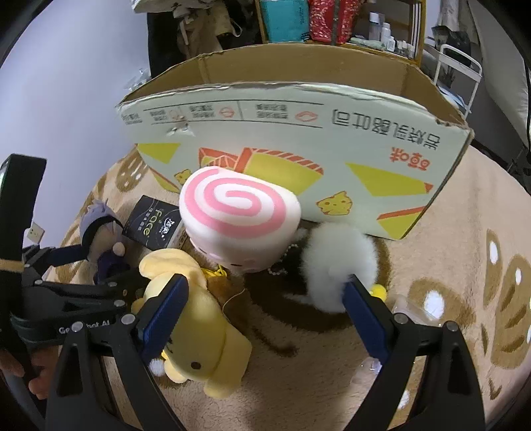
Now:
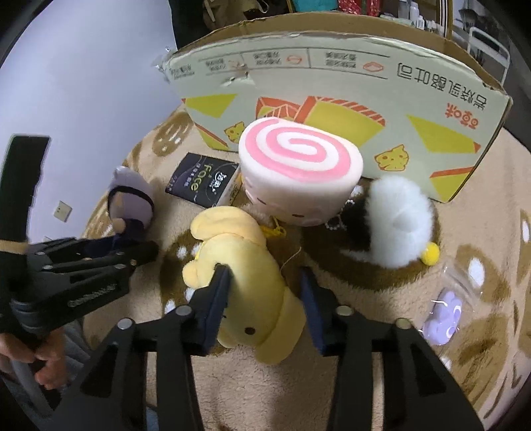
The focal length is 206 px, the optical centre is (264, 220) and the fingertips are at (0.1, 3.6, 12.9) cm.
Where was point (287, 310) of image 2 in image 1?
[230, 347]
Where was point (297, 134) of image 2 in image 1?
[234, 185]
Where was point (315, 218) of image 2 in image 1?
[252, 267]
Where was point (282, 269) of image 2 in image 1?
[223, 308]
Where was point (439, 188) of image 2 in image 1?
[388, 228]
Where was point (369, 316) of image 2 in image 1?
[313, 357]
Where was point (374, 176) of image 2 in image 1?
[319, 220]
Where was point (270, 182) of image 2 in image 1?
[206, 237]
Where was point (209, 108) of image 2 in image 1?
[158, 154]
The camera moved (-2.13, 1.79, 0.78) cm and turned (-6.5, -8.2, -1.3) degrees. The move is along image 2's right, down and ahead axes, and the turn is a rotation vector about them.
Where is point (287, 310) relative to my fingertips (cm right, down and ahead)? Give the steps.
In image 1: (230, 347)
Lens distortion: too large to triangulate
Depth by eye ≈ 11.0 cm
Right of the camera ≈ 1.3 cm
Down from the camera ≈ 5.2 cm
From the fingertips = (right, down, depth) − fingertips = (1.3, 5.2, 11.0) − (0.1, 3.6, 12.9) = (1.2, 1.6, -1.9) cm
Is that point where the fingertips would close? maybe
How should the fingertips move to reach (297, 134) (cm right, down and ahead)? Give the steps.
In image 1: (234, 185)
Lens distortion: too large to triangulate
Depth by eye ≈ 12.3 cm
Right of the camera ≈ 2.1 cm
Down from the camera ≈ -5.6 cm
From the fingertips = (right, down, depth) − fingertips = (2.1, -5.6, 12.3) − (0.1, 3.6, 12.9) = (2.0, -9.2, -0.6) cm
Is that point where the fingertips would close? no
